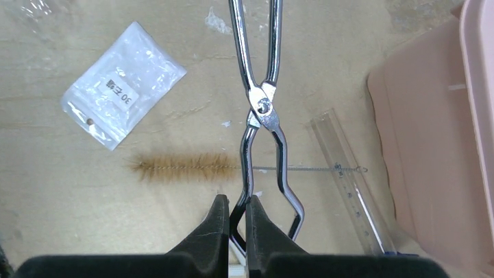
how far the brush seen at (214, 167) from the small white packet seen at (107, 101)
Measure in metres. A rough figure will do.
0.11 metres

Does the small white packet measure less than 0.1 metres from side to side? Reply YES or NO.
YES

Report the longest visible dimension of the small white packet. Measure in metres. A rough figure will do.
0.10 metres

